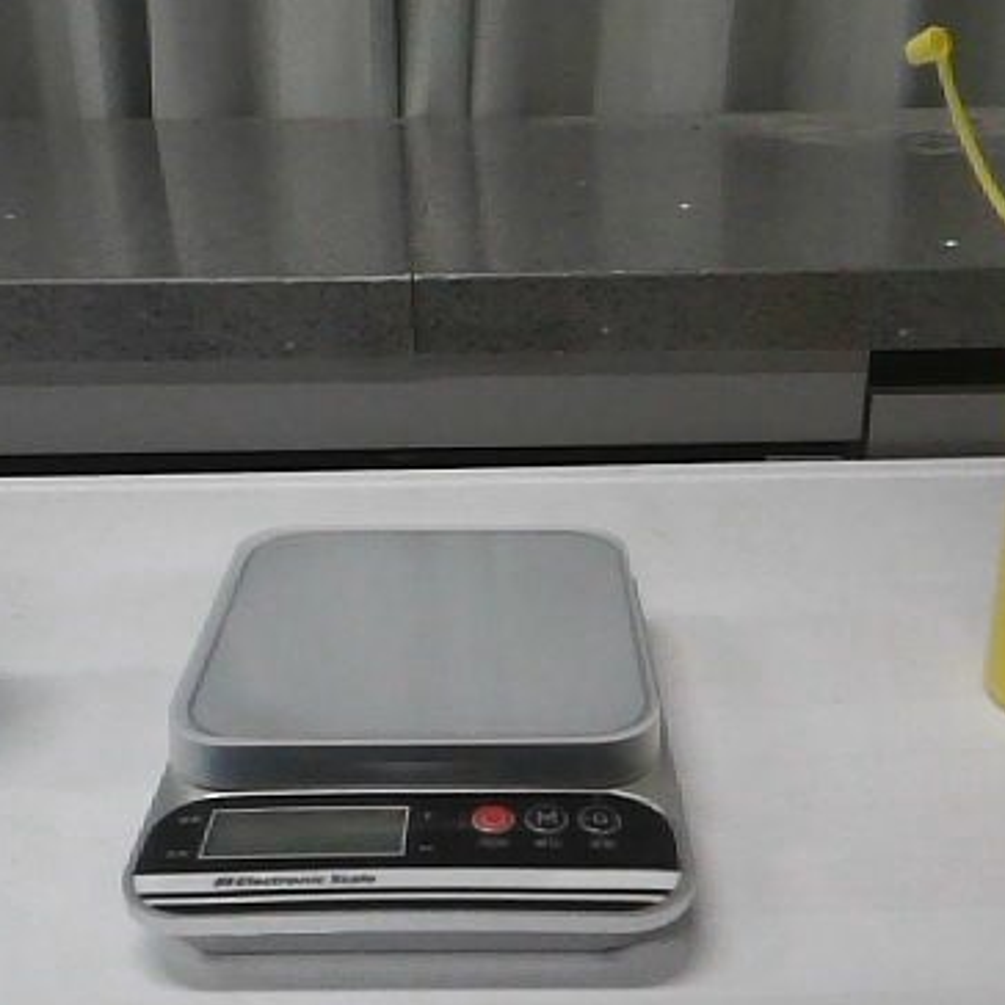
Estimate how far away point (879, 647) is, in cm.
49.3
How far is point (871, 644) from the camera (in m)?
0.495
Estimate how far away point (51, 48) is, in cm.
127.4
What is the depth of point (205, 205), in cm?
123.0
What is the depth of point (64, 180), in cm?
131.8
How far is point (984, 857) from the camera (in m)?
0.382
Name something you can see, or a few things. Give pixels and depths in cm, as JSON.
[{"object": "grey stone counter ledge", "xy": [644, 233], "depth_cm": 129.1}, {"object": "silver digital kitchen scale", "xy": [412, 763], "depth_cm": 38.6}]
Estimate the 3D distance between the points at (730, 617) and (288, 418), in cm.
26.0
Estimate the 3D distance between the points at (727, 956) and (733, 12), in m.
1.025
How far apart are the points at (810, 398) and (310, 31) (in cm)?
72.1
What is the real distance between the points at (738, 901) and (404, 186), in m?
0.966
